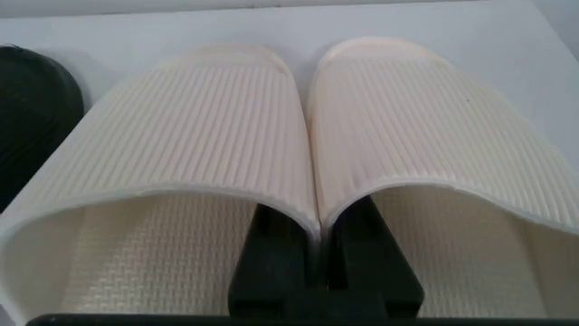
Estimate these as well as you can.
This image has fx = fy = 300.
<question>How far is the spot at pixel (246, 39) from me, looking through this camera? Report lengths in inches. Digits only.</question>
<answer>7.8</answer>
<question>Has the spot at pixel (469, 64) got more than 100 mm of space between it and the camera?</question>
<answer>Yes</answer>
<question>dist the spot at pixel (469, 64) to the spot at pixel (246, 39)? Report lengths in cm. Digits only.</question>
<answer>14.6</answer>
